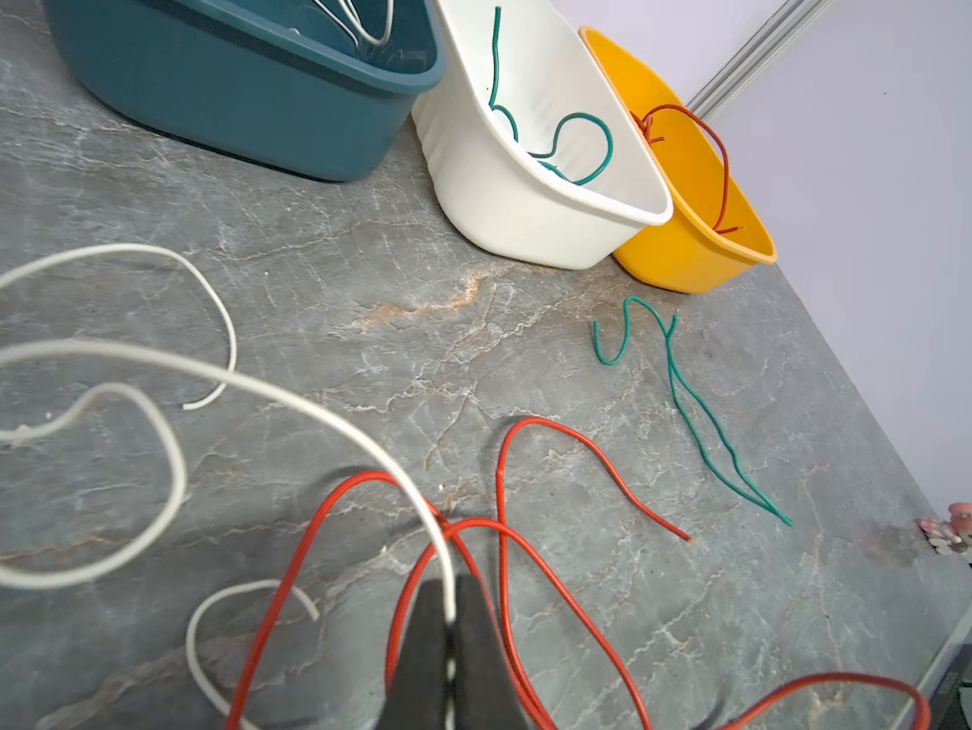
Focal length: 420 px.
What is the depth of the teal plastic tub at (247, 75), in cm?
16.5
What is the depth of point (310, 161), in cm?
20.1
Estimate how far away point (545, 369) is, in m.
0.243
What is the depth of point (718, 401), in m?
0.331
